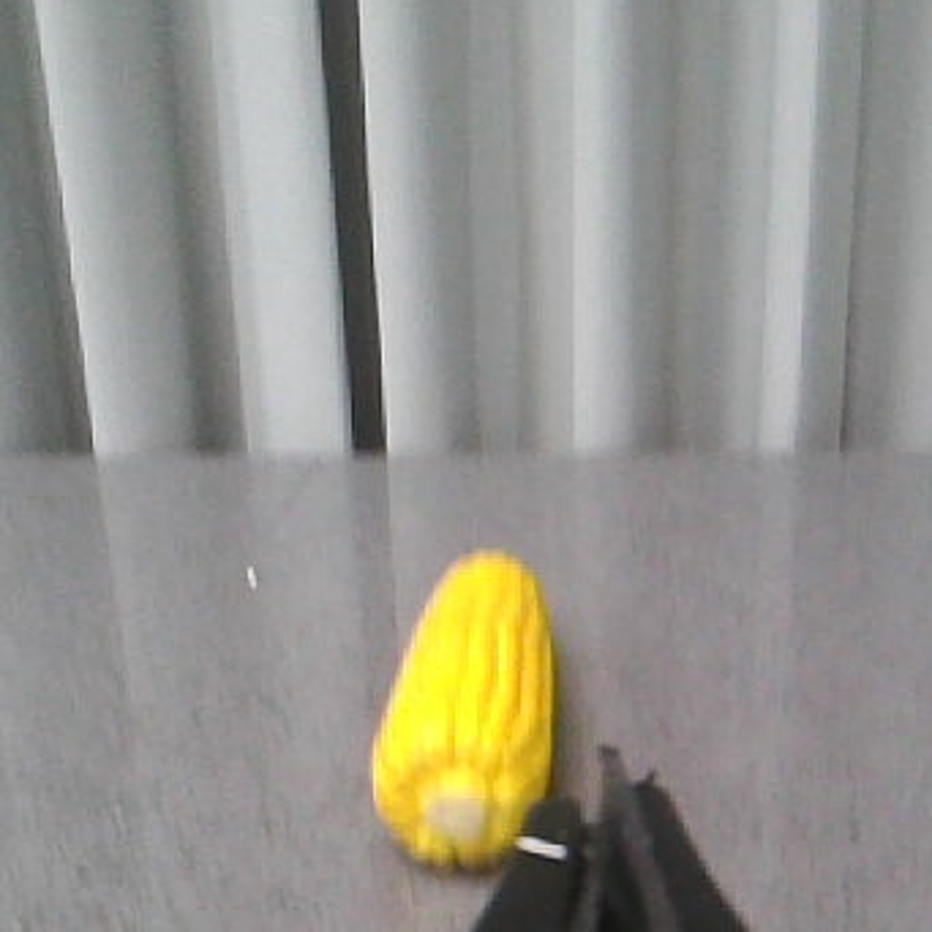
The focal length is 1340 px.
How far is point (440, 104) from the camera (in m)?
0.747
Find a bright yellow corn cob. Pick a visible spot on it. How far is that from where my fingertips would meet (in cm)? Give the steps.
Where the fingertips would meet: at (614, 898), depth ≈ 11.7 cm
Bright yellow corn cob: at (464, 739), depth ≈ 37.4 cm
Forward = object depth - fingertip depth = 37.4 - 11.7 = 25.7 cm
Right of the fingertips ≈ -3.5 cm
Down from the fingertips ≈ 2.7 cm
Straight-line distance = √(forward² + right² + down²) = √(25.7² + (-3.5)² + 2.7²) = 26.1 cm
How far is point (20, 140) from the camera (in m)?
0.773
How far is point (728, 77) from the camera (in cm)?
74.1
